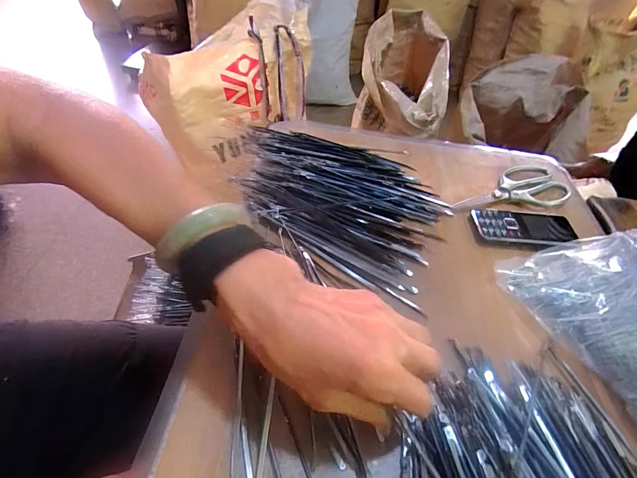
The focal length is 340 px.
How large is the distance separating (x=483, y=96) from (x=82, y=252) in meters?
1.22

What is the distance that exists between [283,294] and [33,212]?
1.28 m

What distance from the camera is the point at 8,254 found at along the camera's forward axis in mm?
1025

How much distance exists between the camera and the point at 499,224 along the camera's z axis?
41.6 centimetres

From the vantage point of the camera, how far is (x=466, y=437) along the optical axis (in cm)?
25.1

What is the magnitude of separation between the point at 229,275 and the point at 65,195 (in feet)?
3.95

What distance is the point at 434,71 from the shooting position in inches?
29.32

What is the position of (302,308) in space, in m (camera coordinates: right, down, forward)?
(-0.010, 0.043, 0.207)

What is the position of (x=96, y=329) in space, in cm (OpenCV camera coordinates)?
(-24.5, 10.1, 37.2)

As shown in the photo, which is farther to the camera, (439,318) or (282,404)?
(439,318)

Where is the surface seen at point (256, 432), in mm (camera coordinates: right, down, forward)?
(-48, 149, 259)

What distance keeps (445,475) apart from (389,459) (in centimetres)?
4.0

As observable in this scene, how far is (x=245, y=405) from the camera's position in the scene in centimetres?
27.0

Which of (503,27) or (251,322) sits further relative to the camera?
(503,27)

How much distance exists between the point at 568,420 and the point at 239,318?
25.1 centimetres

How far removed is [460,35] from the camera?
72.28 inches

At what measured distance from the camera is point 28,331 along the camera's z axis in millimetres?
344

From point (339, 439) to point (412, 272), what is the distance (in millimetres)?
188

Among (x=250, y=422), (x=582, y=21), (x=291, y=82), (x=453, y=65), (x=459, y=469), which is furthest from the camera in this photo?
(x=453, y=65)

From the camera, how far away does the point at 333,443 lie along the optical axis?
259 mm

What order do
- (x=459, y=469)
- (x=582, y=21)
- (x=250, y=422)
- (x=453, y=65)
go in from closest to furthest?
(x=459, y=469) → (x=250, y=422) → (x=582, y=21) → (x=453, y=65)

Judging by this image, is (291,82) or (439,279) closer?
(439,279)

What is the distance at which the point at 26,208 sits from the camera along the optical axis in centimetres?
110.4
